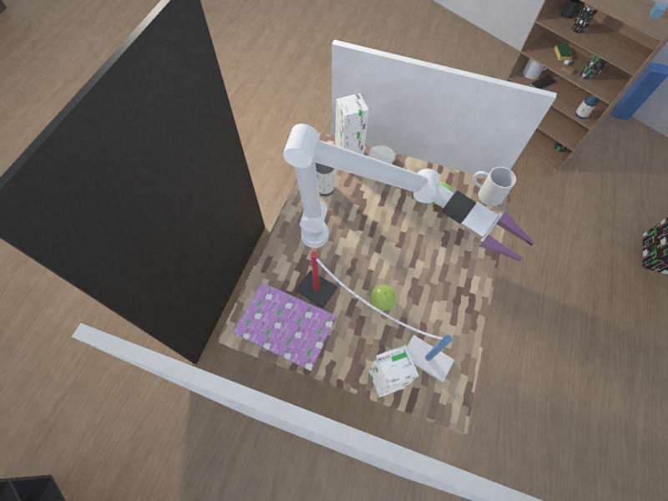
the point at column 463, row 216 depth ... 99.7 cm
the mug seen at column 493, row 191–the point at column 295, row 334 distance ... 69.9 cm
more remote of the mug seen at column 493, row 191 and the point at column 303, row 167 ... the mug seen at column 493, row 191
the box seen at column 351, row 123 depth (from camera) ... 112.2 cm
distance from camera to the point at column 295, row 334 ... 102.0 cm
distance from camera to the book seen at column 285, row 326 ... 102.9 cm
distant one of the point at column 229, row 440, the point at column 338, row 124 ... the point at column 229, row 440
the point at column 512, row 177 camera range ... 116.7 cm
